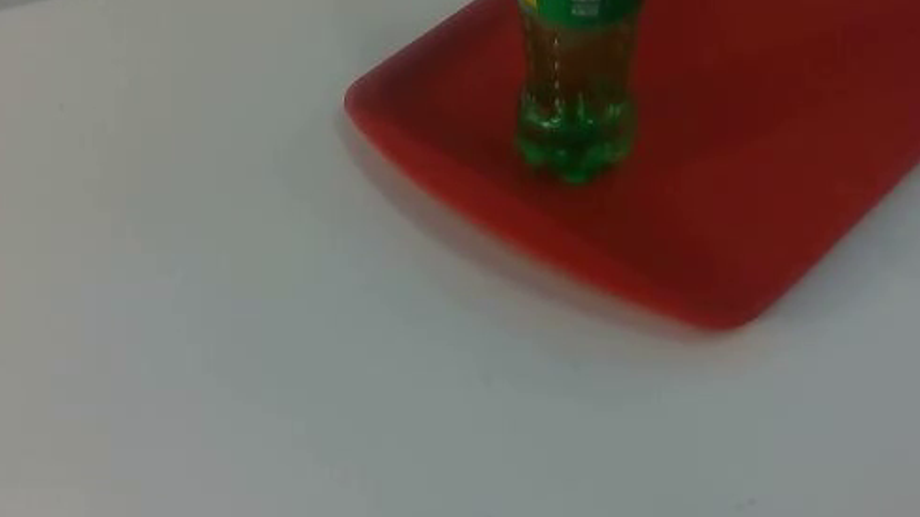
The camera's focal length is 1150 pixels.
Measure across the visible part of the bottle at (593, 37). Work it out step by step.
Actual span ≈ 4.9 cm
Endpoints: (525, 37), (634, 37)
Span in pixels = 634 − 525 = 109 px
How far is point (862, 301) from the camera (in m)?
0.523
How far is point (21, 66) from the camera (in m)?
0.670
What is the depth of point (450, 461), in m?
0.479
